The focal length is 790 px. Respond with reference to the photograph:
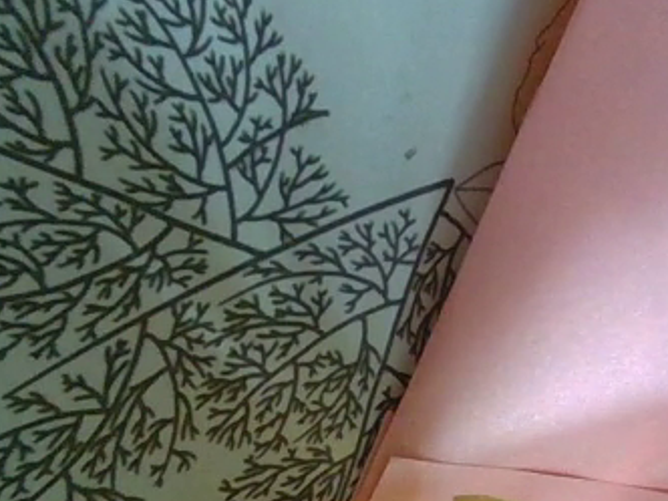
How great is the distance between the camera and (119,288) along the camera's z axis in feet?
0.245

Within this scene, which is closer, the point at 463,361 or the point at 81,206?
the point at 81,206

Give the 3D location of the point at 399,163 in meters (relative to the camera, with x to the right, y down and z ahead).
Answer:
(0.007, -0.009, 0.085)

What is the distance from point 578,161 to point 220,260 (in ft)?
0.148

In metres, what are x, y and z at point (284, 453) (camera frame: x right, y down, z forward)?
(-0.005, 0.022, 0.087)

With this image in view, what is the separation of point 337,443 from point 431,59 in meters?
0.044

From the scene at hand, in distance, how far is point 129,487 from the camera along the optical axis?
0.080 metres

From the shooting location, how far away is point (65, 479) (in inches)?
3.01

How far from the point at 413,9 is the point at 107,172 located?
35 mm

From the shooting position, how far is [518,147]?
9.1 cm

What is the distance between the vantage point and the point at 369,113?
82 mm

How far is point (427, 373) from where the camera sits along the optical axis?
9.3 cm

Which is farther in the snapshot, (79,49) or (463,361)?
(463,361)

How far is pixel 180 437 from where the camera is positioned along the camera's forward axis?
0.081m

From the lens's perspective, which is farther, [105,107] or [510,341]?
[510,341]

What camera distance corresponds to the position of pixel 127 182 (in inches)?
2.87

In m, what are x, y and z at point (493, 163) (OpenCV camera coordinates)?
(0.019, -0.010, 0.091)

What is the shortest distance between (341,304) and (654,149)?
0.045 m

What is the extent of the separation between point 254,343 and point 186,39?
0.101 ft

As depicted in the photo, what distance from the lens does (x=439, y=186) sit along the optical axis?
0.088 meters
